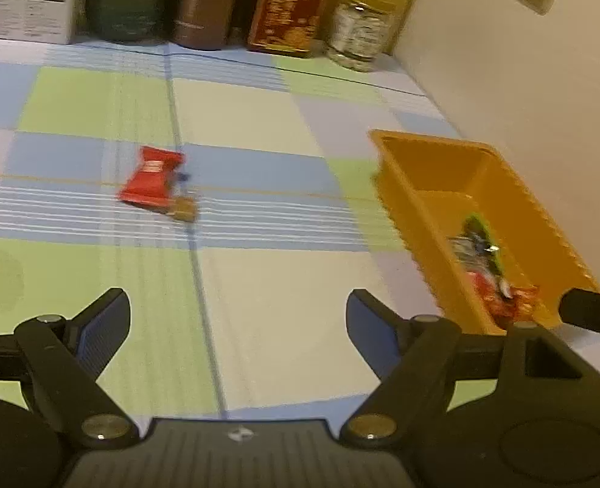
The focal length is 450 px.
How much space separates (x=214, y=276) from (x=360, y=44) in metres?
0.521

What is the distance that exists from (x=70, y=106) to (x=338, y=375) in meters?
0.394

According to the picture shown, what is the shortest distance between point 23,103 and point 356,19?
0.527 meters

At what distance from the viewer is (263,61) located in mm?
661

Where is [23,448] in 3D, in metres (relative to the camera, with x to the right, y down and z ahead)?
(-0.037, 0.031, 0.051)

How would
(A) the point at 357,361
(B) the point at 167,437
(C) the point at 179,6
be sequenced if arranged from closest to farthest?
(B) the point at 167,437 < (A) the point at 357,361 < (C) the point at 179,6

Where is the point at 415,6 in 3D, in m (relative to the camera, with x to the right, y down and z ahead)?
(0.238, -0.447, 0.776)

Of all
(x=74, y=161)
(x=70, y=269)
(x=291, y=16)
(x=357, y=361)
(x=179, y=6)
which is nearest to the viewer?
(x=70, y=269)

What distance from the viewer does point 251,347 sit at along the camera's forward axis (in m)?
0.331

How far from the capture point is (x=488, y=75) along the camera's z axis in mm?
637

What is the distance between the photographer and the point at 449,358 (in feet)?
0.290

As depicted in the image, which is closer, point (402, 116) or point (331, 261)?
point (331, 261)

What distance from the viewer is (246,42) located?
2.197 feet

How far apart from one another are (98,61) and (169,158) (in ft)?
0.800

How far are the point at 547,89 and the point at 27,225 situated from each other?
2.103 ft

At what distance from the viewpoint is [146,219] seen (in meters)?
0.381

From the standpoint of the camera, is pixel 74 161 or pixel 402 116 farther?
pixel 402 116

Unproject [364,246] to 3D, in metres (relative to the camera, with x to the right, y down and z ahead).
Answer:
(0.063, 0.003, 0.448)

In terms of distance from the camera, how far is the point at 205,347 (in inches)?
12.57

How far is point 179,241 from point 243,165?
5.29 inches

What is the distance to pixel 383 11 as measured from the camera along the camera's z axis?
677 millimetres

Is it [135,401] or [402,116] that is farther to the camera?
[402,116]

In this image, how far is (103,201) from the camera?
14.77 inches
